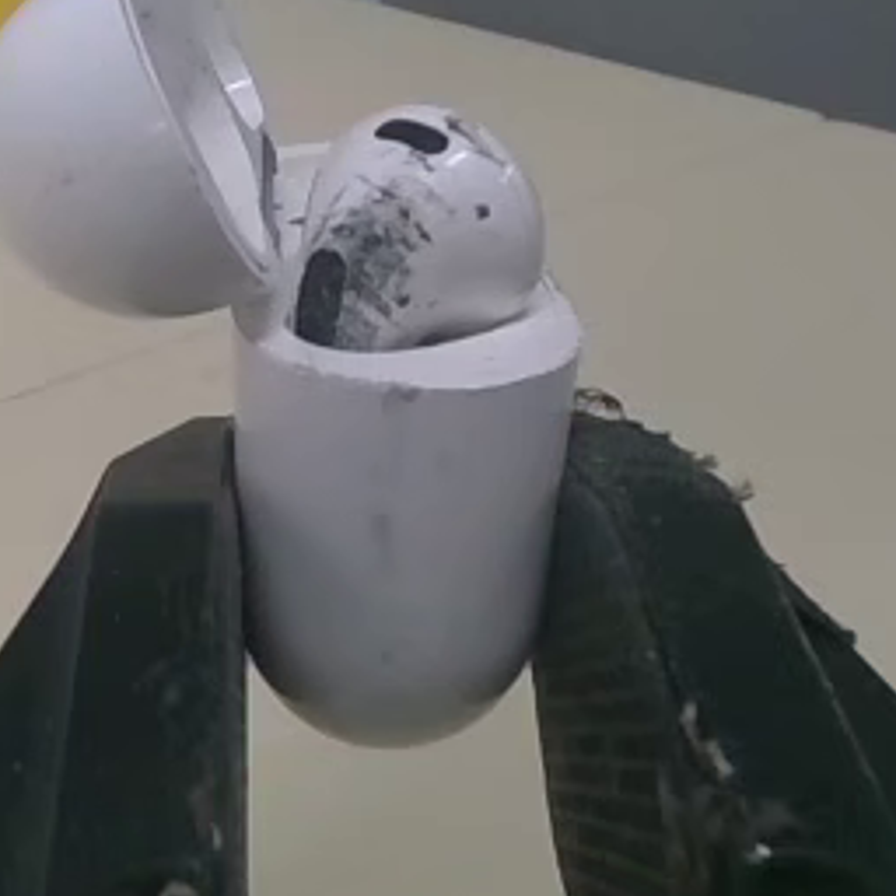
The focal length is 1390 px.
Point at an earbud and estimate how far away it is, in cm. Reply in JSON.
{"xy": [421, 232], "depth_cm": 7.5}
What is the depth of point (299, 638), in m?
0.081
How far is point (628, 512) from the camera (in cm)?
7.4
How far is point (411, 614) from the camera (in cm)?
7.8
